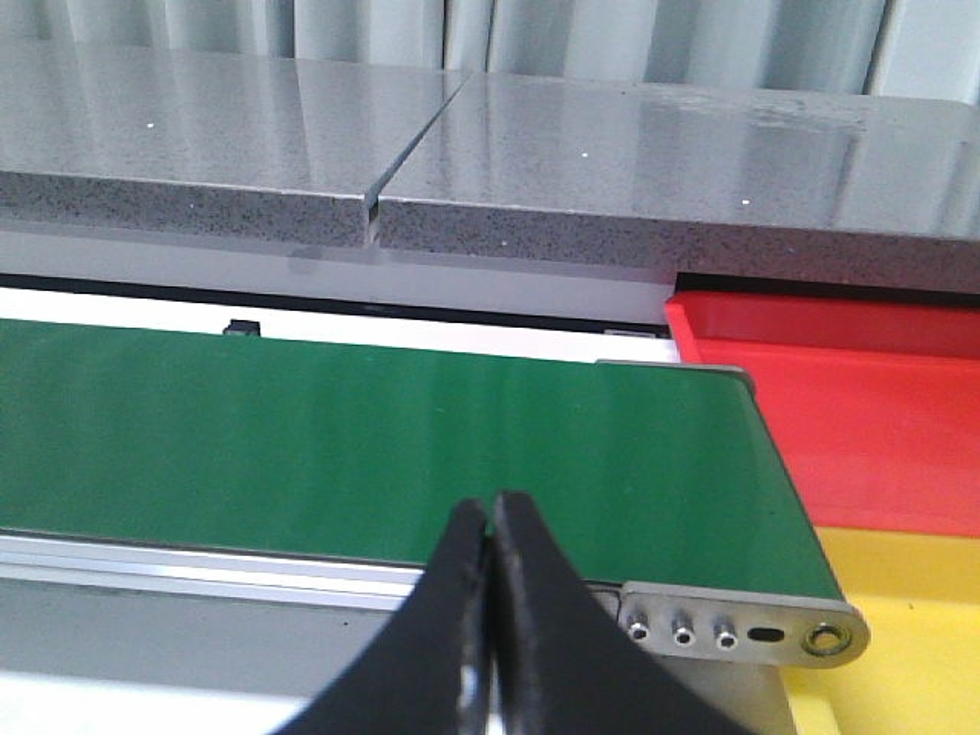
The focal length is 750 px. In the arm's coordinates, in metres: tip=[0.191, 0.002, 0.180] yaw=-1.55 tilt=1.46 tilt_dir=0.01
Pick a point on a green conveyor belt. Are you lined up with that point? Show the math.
Green conveyor belt: at (158, 437)
Where the gripper would land, going straight down: below the picture
Gap right in the picture ~ -0.135 m
Gap up in the picture ~ 0.172 m
Picture right, in the arm's axes = (cos(yaw), sin(yaw)) = (cos(-1.55), sin(-1.55)) = (0.021, -1.000)
Picture up, in the arm's axes = (-sin(yaw), cos(yaw)) = (1.000, 0.021)
Move = gap right * picture right + gap up * picture up = -0.135 * (0.021, -1.000) + 0.172 * (1.000, 0.021) = (0.169, 0.139) m
Target = tip + move = (0.191, 0.002) + (0.169, 0.139) = (0.360, 0.141) m
Length of the move = sqrt(0.169**2 + 0.139**2) = 0.219 m
Lined up (within 0.02 m)? 0.219 >= 0.02, so no
